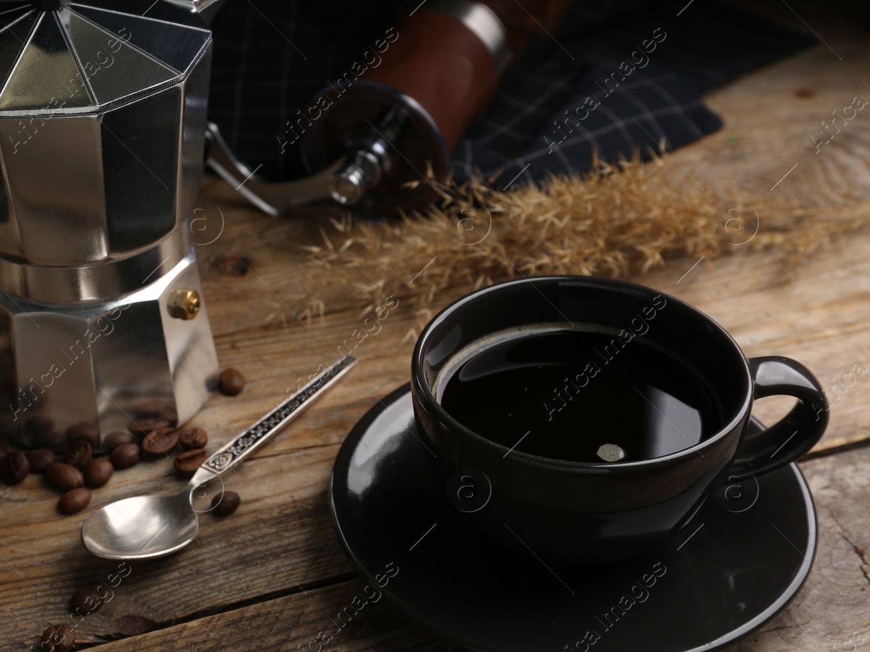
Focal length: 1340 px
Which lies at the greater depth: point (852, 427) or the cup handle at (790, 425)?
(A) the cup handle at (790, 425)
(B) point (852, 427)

B

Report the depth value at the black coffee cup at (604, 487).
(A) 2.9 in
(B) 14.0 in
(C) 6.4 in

B

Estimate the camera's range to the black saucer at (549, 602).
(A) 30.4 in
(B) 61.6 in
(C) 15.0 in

C

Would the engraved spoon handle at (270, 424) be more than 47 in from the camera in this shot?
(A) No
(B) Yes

A

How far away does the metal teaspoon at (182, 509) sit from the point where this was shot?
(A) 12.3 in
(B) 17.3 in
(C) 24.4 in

B

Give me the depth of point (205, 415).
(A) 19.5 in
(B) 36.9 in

A

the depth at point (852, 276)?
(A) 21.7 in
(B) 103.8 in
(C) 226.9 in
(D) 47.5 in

A

